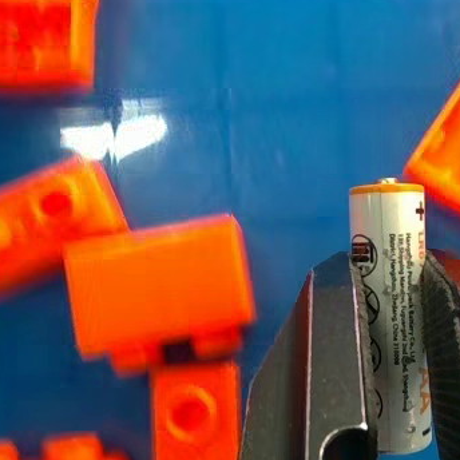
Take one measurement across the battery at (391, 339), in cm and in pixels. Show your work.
Actual size: about 5.0 cm
Endpoints: (386, 179), (395, 452)
Apparent size = sqrt((395 - 386)^2 + (452 - 179)^2) = 273 px
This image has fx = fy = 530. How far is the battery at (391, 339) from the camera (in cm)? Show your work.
Depth = focal length * actual size / apparent size = 530 * 5.0 / 273 = 9.7 cm
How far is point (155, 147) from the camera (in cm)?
12.8
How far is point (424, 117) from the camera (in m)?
0.126
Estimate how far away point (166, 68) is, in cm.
13.1
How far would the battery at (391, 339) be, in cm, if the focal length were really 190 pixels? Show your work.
Depth = focal length * actual size / apparent size = 190 * 5.0 / 273 = 3.5 cm
